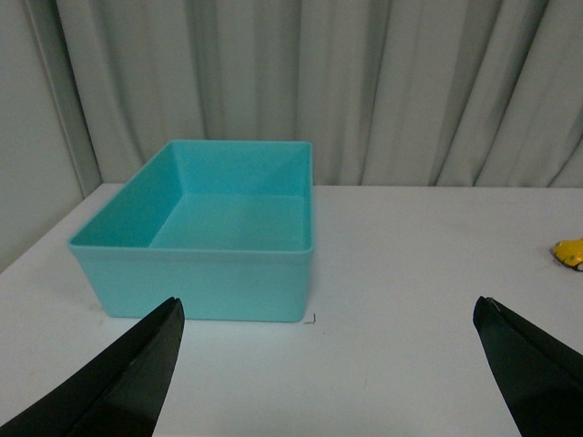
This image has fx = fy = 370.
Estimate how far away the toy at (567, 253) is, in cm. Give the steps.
True size ≈ 3.9 cm
Edge pixels: (567, 240), (567, 266)
Size in the image = 266 − 240 = 26 px
Distance from the camera = focal length × true size / size in the image = 370 × 3.9 / 26 = 55.5 cm
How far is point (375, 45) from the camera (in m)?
0.552
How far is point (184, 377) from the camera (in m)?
0.364
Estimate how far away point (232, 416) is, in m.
0.332
